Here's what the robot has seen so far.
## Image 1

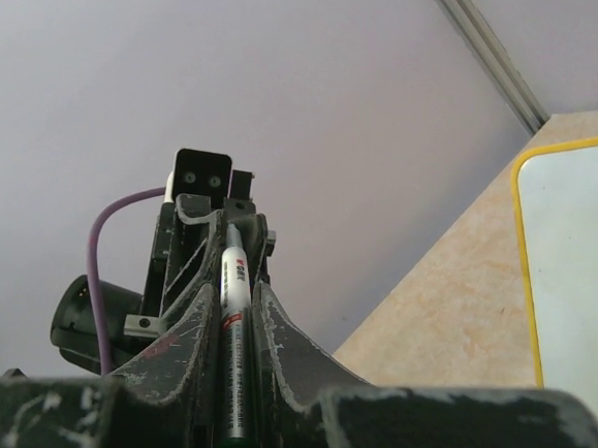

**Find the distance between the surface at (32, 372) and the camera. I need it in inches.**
25.9

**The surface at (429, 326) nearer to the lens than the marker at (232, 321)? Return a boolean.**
false

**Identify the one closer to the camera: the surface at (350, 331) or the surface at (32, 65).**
surface at (32, 65)

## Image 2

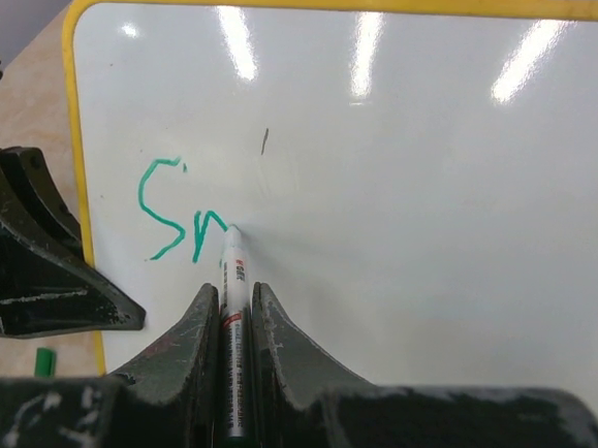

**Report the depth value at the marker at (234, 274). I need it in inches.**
6.1

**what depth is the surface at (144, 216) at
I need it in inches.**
8.7

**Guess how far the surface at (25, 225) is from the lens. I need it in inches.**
8.9

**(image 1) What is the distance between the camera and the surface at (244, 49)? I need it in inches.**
27.7

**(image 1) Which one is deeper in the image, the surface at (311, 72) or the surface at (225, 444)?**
surface at (311, 72)

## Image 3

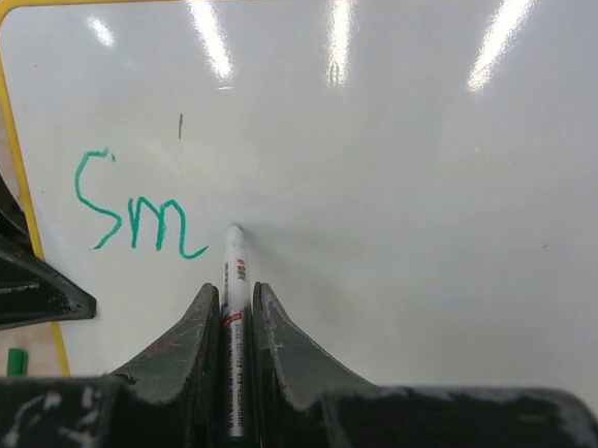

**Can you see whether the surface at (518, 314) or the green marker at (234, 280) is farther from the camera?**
surface at (518, 314)

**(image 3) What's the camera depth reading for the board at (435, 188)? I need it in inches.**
7.0

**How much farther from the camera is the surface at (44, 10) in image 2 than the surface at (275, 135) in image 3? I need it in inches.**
17.9

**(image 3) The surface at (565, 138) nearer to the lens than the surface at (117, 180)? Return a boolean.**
true

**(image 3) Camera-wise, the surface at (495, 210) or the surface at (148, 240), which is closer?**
surface at (495, 210)

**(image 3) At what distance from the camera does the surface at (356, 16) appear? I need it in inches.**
6.4

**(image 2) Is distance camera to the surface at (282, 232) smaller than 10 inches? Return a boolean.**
true

